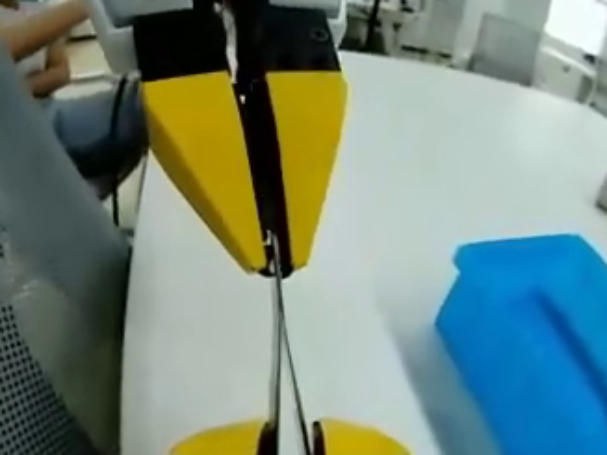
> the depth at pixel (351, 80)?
That's 56.5 centimetres.
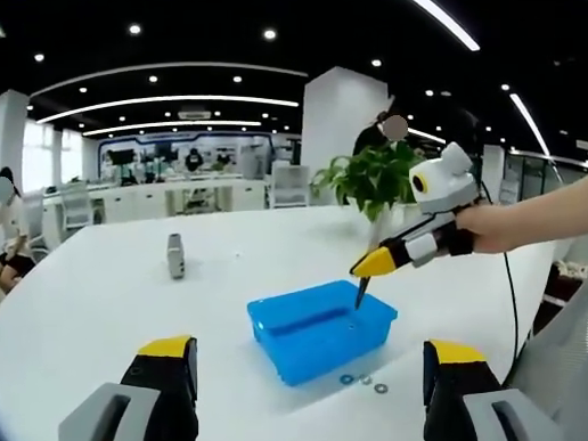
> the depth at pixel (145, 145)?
That's 441.4 centimetres.
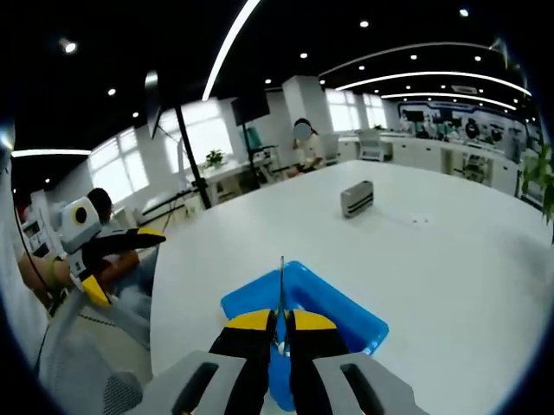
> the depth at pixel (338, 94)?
That's 421.7 centimetres.
